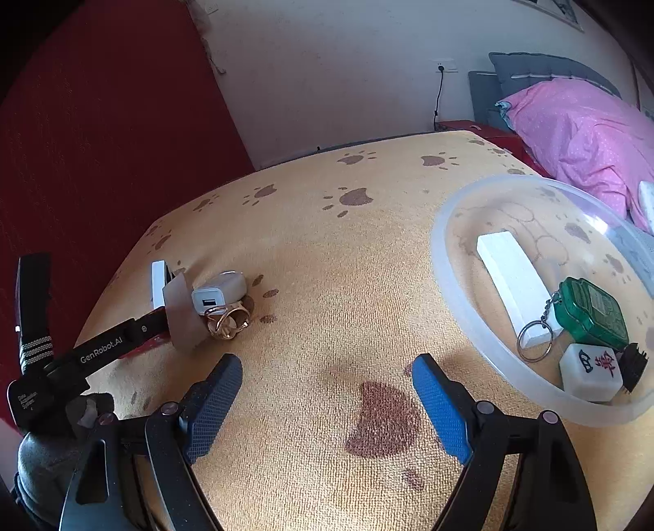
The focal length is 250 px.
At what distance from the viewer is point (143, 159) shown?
52.1 centimetres

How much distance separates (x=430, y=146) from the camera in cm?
34.2

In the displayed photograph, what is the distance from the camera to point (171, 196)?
651mm

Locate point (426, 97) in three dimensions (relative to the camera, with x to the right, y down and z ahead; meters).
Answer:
(0.603, -1.183, 1.143)

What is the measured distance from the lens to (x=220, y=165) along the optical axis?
1.01 meters

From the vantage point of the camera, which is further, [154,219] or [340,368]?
[154,219]

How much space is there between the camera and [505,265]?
0.14 m

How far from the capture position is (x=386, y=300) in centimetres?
16.9

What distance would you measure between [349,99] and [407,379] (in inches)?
62.85

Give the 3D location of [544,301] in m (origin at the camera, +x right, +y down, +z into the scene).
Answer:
(0.132, 0.008, 0.112)

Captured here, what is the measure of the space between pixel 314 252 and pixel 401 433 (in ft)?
0.54

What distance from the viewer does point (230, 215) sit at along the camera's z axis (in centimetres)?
34.3

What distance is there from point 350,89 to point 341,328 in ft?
5.14

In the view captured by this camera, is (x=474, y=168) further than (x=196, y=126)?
No

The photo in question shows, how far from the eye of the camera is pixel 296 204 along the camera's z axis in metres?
0.30

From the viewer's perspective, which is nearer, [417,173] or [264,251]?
[264,251]

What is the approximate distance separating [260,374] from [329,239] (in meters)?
0.14
